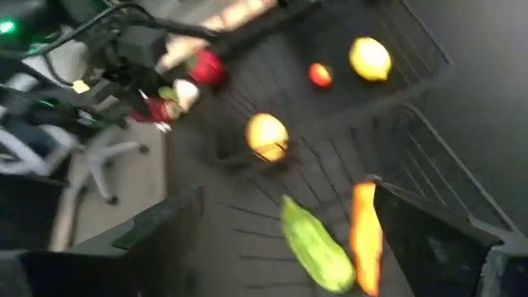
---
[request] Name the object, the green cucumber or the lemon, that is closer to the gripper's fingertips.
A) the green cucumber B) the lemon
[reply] A
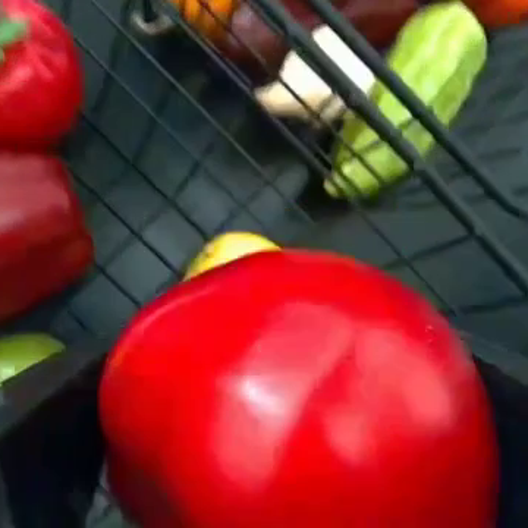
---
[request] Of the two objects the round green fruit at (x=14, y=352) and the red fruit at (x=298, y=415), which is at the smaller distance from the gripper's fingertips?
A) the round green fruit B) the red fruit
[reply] B
